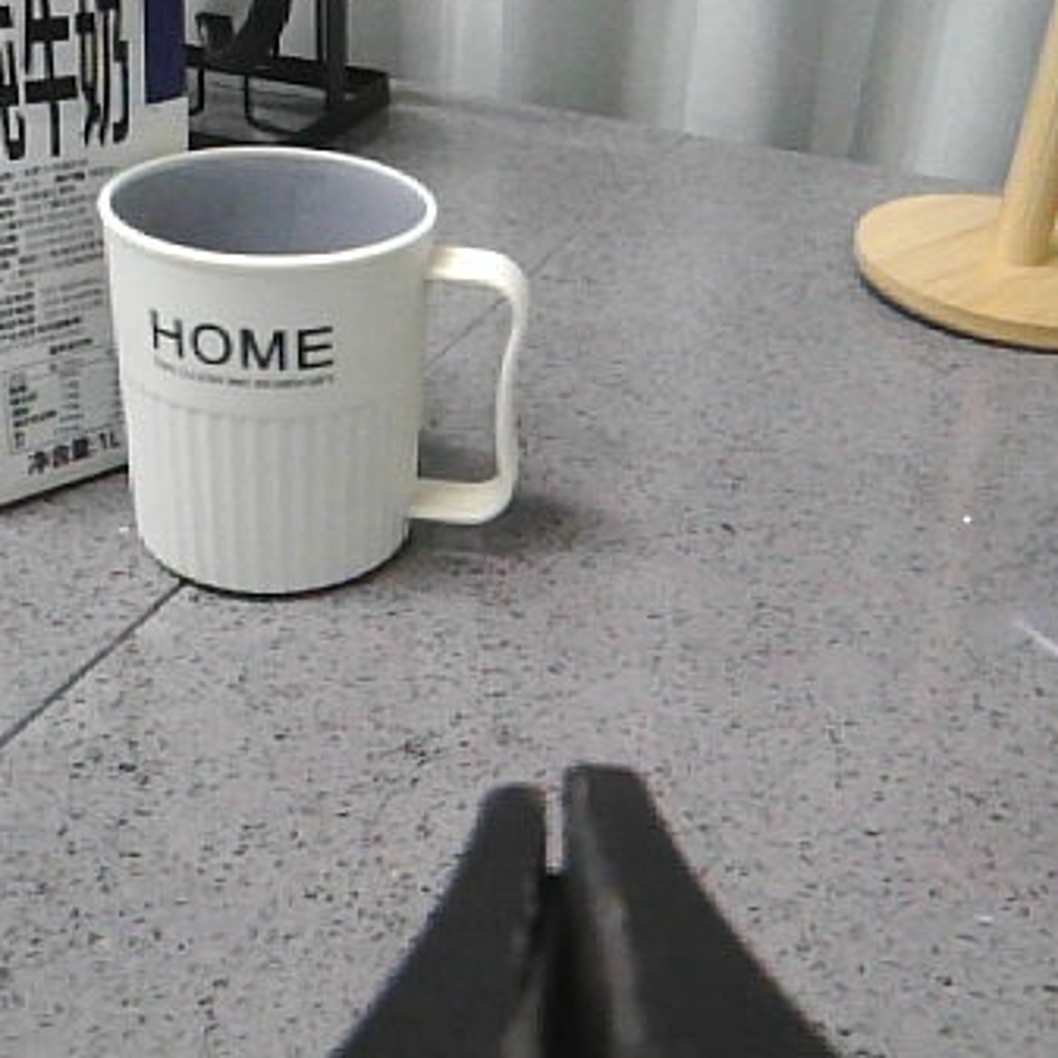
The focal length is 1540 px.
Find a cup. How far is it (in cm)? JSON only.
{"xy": [271, 271], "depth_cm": 35.1}
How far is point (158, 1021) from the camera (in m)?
0.286
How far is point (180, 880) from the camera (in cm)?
31.6
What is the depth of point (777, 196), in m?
0.699
